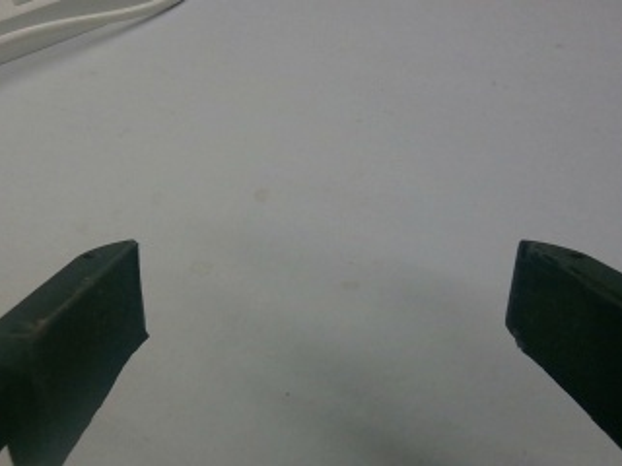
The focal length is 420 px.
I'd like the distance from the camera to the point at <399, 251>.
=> 6.4 inches
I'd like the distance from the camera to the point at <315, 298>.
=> 6.0 inches
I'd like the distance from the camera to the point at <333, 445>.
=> 4.9 inches
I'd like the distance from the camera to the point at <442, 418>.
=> 5.0 inches
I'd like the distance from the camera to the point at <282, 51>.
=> 9.9 inches
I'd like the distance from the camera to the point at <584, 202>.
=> 6.8 inches
